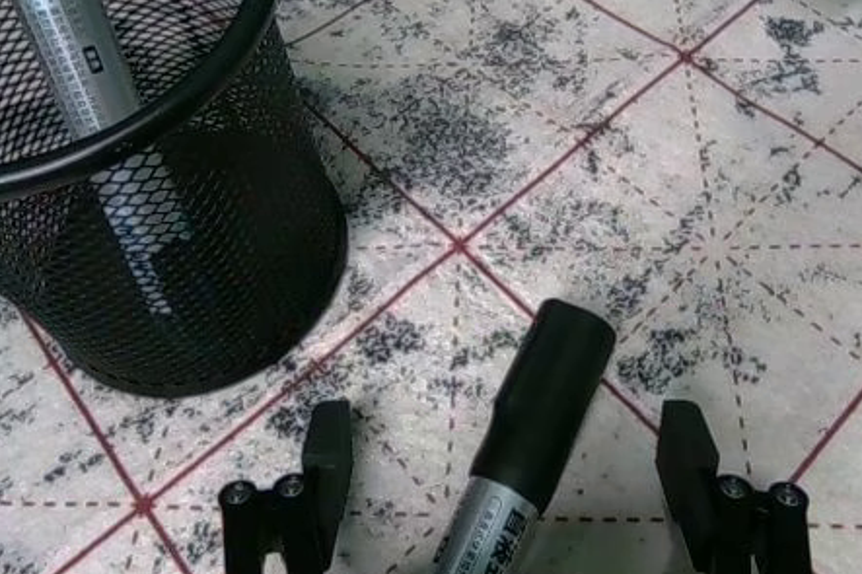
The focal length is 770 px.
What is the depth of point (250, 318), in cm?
17.7
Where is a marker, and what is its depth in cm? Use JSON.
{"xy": [541, 405], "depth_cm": 16.9}
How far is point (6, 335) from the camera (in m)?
0.201
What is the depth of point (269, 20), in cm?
13.3
